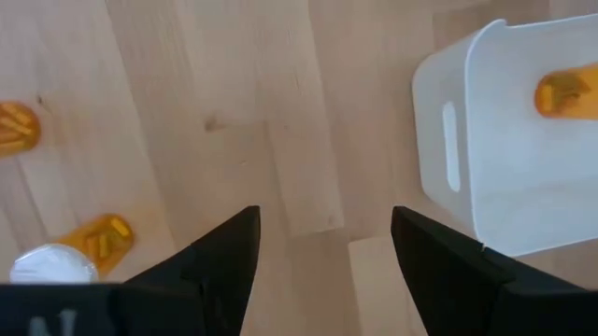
Where in 3D space is the bottle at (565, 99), relative to the camera? Use the camera axes x right, y down, z forward and give the answer in mm.
=> (204, -51, 227)
